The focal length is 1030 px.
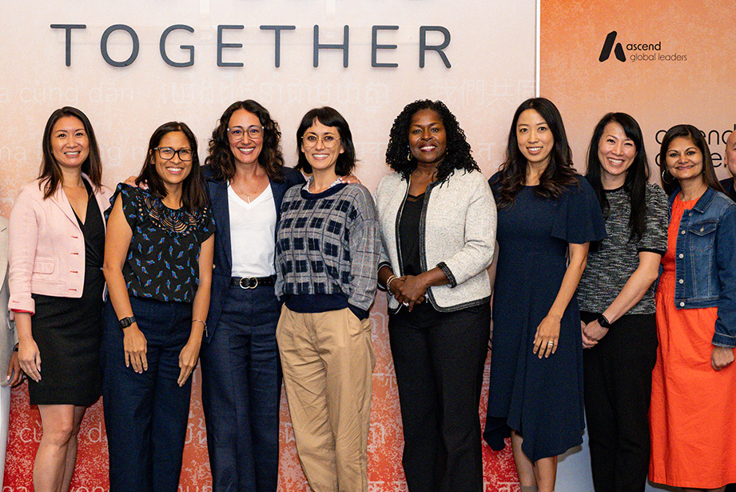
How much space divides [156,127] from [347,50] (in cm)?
96

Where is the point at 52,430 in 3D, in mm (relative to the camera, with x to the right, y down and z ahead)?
(-1292, 752, 4137)

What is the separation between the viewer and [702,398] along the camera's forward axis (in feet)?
14.5

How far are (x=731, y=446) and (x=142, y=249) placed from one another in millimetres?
2558

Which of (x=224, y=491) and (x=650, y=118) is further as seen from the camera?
(x=650, y=118)

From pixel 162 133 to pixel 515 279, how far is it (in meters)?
1.56

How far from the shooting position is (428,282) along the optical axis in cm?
414

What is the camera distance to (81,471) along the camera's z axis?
4603mm

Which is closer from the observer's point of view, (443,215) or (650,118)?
(443,215)

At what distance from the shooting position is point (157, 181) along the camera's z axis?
4.11m

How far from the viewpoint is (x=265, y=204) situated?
4.23 metres

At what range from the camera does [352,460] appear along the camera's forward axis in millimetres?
4261

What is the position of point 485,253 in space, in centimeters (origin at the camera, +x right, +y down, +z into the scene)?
(46, 2, 414)

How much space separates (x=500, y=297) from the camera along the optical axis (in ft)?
14.3

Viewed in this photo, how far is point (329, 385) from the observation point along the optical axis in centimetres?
423

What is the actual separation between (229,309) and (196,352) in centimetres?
22

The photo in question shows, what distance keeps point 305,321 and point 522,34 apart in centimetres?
176

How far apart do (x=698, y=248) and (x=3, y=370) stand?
9.50 feet

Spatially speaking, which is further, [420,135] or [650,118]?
[650,118]

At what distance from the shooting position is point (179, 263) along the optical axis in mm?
4085

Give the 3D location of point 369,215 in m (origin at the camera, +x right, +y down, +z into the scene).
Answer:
(0.00, -0.13, 4.19)
